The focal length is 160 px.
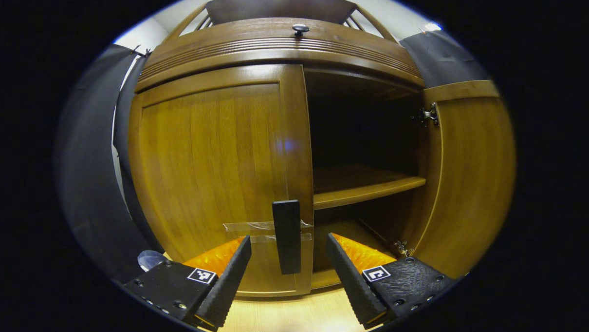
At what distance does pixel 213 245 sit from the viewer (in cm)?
19.0

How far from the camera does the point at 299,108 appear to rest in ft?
0.572

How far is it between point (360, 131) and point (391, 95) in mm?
194

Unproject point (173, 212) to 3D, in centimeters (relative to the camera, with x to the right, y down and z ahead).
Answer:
(-17.8, 7.6, 16.8)

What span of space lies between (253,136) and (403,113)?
317 mm

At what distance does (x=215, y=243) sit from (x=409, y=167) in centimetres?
40.1

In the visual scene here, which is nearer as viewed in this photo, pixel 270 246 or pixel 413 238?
pixel 270 246

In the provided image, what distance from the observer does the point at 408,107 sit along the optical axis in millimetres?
244

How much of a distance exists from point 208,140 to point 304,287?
35.8 centimetres

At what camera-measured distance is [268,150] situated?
18.1cm

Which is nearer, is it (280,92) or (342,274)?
(342,274)

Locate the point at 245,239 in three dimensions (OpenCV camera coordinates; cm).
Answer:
(-4.8, 8.1, 13.1)

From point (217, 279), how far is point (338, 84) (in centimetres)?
30.8

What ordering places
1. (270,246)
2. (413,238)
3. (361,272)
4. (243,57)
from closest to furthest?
(361,272)
(243,57)
(270,246)
(413,238)

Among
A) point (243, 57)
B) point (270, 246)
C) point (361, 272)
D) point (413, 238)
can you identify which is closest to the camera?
point (361, 272)

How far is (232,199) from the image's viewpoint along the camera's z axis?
0.184 m

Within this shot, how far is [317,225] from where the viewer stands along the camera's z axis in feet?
1.730

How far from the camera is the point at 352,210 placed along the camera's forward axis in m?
0.570

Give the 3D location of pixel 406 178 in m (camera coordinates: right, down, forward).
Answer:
(0.218, 0.025, 0.247)

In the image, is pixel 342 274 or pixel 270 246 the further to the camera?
pixel 270 246

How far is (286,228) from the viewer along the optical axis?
6.36 inches

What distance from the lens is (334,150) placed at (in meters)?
0.467

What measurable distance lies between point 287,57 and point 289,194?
0.668 feet
